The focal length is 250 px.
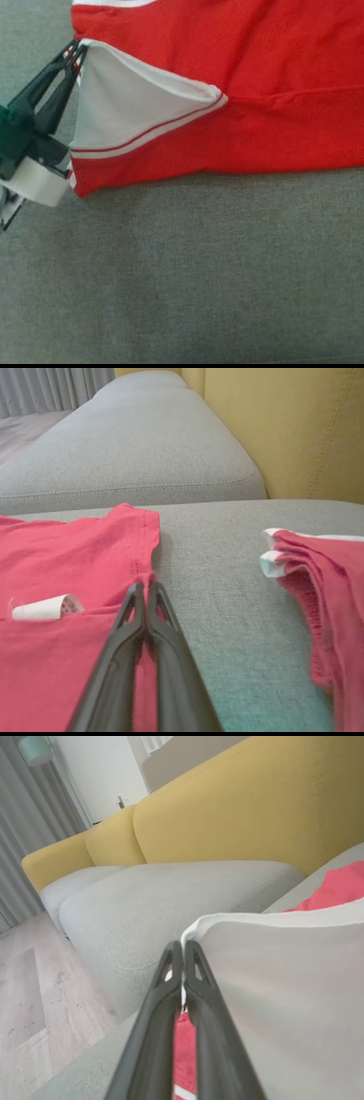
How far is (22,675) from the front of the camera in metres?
0.104

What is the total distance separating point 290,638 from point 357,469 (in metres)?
0.341

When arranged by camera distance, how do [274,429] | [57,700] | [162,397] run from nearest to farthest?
[57,700] → [274,429] → [162,397]

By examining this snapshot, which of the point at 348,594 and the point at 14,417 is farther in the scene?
the point at 14,417

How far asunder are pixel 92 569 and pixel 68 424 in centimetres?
68.5

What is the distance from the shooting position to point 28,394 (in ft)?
9.415

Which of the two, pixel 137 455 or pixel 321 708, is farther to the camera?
pixel 137 455

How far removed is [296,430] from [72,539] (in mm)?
389

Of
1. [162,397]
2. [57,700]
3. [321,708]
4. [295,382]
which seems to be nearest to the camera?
[57,700]

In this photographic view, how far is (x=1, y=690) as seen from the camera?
0.325 feet

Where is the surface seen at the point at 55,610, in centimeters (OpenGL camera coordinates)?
(-6.8, -3.2, -12.3)

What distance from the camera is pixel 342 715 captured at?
0.336 ft

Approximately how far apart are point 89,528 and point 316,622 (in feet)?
0.583

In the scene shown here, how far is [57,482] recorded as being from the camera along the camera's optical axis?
416 mm

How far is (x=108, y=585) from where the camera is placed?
5.99 inches

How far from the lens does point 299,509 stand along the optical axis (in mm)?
298

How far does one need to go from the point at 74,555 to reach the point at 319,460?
0.380m

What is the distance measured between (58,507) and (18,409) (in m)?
3.550

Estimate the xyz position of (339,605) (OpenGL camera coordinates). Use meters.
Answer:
(0.062, -0.022, -0.107)

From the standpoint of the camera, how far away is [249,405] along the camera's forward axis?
61.2 centimetres

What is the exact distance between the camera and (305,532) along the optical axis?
246 millimetres

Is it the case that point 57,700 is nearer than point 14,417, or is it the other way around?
point 57,700

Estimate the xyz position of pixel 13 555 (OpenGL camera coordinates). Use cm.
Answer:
(-12.9, -0.4, -17.4)
